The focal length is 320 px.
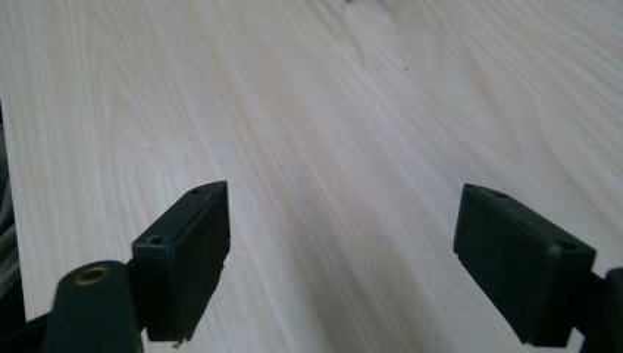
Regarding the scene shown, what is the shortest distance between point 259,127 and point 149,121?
0.217ft

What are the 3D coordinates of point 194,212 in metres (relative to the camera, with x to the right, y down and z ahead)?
(-0.028, 0.009, 0.077)

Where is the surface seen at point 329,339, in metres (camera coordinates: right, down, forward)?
(0.008, 0.067, 0.131)

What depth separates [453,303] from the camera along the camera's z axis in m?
0.129

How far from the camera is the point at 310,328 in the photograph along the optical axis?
0.436ft

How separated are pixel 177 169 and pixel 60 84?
0.109m

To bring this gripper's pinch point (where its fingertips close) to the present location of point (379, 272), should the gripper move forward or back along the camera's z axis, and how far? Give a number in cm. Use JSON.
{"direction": "forward", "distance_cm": 2.5}

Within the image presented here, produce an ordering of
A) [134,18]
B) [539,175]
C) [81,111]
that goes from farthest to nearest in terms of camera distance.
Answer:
[134,18]
[81,111]
[539,175]

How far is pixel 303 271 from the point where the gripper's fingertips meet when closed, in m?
0.048

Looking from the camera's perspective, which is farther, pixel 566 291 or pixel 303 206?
pixel 303 206

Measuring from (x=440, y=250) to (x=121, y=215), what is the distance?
15.5cm

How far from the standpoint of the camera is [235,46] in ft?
0.640

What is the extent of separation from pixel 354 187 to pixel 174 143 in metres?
0.101

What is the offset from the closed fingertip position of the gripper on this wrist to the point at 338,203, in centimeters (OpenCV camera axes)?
(0.4, 0.6, 3.8)

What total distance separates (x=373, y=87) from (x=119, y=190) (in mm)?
146

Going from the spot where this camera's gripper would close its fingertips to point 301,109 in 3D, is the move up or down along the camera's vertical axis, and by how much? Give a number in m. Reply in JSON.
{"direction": "up", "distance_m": 0.042}

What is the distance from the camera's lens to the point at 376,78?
0.174 meters

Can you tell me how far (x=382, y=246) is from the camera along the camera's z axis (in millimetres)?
141

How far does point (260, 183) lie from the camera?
6.28 inches

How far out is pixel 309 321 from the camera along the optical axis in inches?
5.27

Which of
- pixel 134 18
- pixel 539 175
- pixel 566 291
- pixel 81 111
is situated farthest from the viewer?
pixel 134 18

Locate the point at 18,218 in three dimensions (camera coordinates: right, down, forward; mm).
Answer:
(-156, 22, 169)

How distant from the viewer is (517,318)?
72 mm

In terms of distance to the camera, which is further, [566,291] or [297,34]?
[297,34]

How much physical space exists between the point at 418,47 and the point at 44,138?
222mm

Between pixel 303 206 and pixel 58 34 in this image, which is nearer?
pixel 303 206

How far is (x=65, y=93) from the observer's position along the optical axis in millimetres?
198
